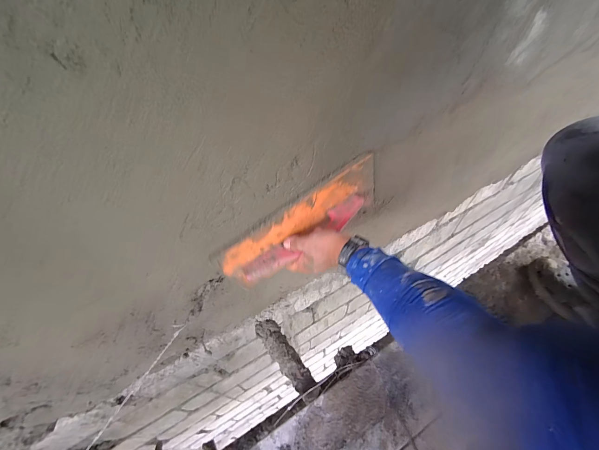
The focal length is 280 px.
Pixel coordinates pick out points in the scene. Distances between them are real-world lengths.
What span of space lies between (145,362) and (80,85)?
57.4 centimetres

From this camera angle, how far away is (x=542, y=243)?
29.97 inches

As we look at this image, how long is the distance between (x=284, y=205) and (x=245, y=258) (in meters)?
0.121

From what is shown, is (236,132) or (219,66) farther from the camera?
(236,132)

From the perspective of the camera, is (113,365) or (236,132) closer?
(236,132)

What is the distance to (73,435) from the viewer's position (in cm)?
78.7

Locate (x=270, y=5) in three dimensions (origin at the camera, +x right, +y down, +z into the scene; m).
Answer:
(-0.029, -0.212, 0.266)

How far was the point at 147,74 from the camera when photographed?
0.254 meters

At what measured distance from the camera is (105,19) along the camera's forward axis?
21.6 cm

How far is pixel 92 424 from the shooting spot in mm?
790

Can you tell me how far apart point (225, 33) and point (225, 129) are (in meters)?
0.097

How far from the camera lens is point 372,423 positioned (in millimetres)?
553

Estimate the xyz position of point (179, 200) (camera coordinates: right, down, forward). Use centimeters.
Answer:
(-15.7, -3.3, 36.1)

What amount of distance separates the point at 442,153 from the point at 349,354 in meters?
0.532

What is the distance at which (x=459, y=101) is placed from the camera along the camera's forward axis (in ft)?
1.789

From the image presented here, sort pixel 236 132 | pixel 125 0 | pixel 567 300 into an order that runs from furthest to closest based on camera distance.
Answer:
pixel 567 300
pixel 236 132
pixel 125 0

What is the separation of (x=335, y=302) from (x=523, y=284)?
0.696 metres

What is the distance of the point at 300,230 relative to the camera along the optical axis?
1.716 ft

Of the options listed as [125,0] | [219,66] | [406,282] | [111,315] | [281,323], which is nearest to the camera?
[125,0]

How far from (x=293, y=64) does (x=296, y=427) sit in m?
0.636

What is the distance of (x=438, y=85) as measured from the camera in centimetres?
48.1

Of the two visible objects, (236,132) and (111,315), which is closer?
(236,132)

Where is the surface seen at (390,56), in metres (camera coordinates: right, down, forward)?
(0.128, -0.236, 0.387)
